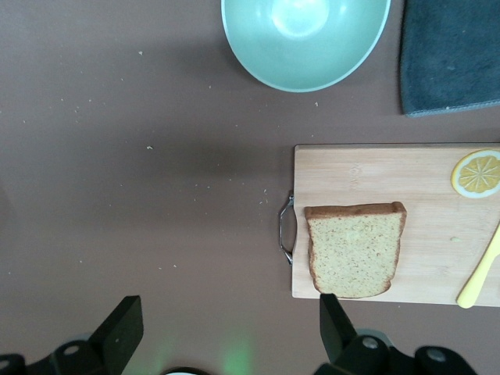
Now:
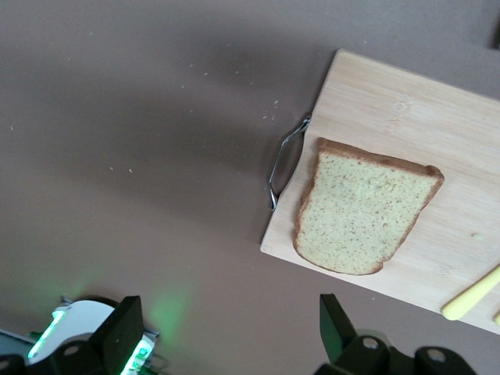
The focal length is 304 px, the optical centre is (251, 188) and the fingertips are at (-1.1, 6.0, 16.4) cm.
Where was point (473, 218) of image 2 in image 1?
[445, 227]
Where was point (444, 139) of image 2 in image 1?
[396, 182]
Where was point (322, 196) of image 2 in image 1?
[322, 248]
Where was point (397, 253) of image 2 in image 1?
[398, 269]
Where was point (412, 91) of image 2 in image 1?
[358, 159]
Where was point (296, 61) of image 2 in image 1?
[269, 161]
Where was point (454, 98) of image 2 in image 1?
[389, 154]
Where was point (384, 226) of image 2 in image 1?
[378, 255]
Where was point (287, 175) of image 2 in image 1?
[293, 237]
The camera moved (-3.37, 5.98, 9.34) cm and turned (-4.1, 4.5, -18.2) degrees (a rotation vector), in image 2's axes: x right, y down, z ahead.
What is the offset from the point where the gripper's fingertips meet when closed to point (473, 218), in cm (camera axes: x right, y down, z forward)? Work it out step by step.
In image 1: (445, 227)
Lens distortion: small
Corrected for the turn = (445, 227) rotated by (4.1, -4.5, 18.2) degrees = (394, 256)
Disparity in x = 394 - 473 = -79 px
Pixels from centre = 394 - 251 = 143 px
Depth = (focal length * move right - pixels from centre * move ahead) / disparity = (304 * (-3.37) - 143 * 9.34) / (-79) = (-1024.48 - 1335.62) / (-79) = -2360.1 / (-79) = 29.9 cm
Right of the camera ~ 22.1 cm
Down from the camera ~ 3.0 cm
Offset = (right, down, depth) - fingertips = (22.1, 3.0, 29.9) - (-1.1, 6.0, 16.4) = (23.2, -3.0, 13.5) cm
Would the fingertips close on that exact spot? no
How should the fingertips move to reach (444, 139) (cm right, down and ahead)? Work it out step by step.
In image 1: (396, 182)
Lens distortion: small
Corrected for the turn = (396, 182) rotated by (4.1, -4.5, 18.2) degrees = (366, 202)
Disparity in x = 366 - 444 = -78 px
Pixels from centre = 366 - 251 = 115 px
Depth = (focal length * move right - pixels from centre * move ahead) / disparity = (304 * (-3.37) - 115 * 9.34) / (-78) = (-1024.48 - 1074.1) / (-78) = -2098.58 / (-78) = 26.9 cm
Right of the camera ~ 17.4 cm
Down from the camera ~ -4.4 cm
Offset = (right, down, depth) - fingertips = (17.4, -4.4, 26.9) - (-1.1, 6.0, 16.4) = (18.5, -10.4, 10.5) cm
Would the fingertips close on that exact spot? no
